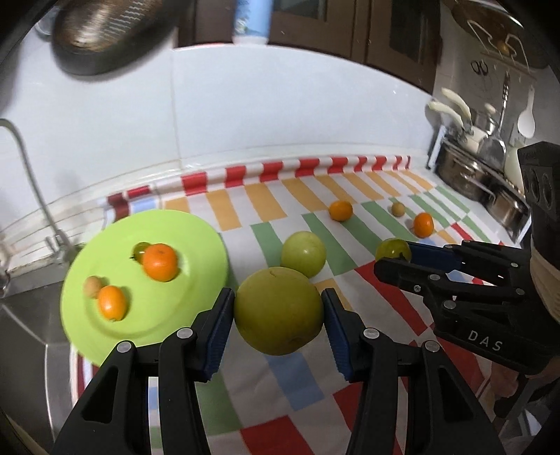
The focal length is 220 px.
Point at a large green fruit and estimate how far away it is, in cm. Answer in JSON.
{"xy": [278, 315], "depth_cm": 9.1}
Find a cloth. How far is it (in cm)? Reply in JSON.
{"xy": [265, 207], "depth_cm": 32.4}
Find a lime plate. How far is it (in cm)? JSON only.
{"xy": [104, 336], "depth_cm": 14.1}
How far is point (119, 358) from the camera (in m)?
0.053
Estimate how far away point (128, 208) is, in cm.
29.7
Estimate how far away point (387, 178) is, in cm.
45.1
